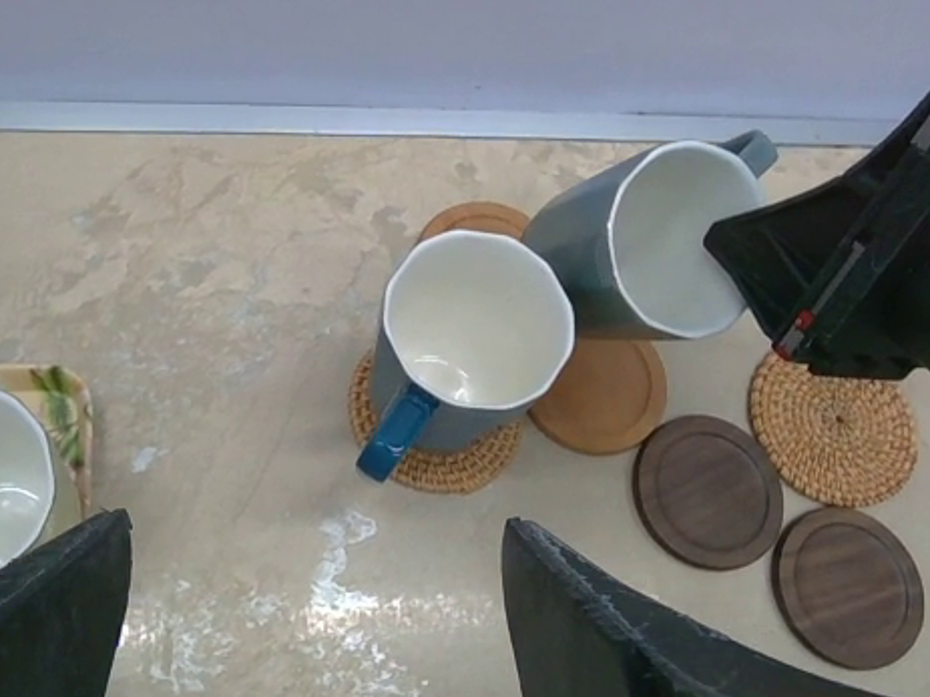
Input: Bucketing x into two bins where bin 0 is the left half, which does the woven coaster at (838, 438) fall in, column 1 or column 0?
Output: Column 1.
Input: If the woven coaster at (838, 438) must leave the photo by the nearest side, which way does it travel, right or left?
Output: Right.
